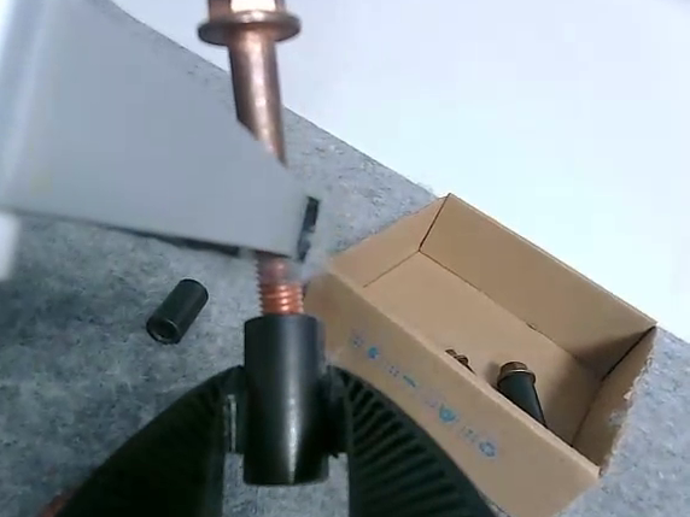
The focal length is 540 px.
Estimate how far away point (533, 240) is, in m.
0.450
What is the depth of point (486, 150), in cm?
44.4
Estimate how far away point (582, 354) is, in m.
0.348
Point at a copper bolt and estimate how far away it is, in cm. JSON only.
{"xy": [249, 21], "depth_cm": 10.5}
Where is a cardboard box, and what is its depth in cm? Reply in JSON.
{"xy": [444, 280], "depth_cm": 38.2}
